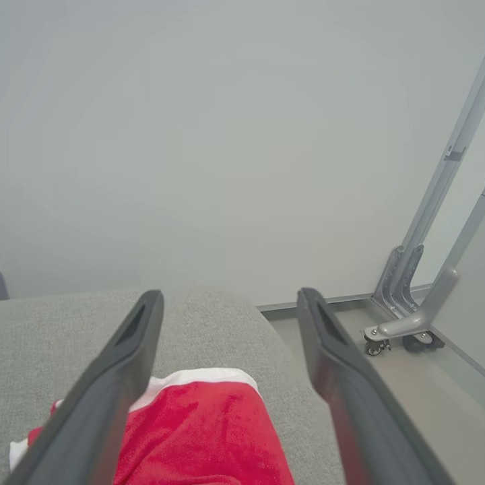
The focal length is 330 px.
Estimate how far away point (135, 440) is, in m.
0.18
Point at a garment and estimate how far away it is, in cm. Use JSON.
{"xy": [200, 435], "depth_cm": 19.2}
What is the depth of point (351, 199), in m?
0.76
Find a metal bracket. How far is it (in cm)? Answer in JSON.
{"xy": [412, 324], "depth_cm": 83.8}
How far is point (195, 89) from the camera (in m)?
0.54
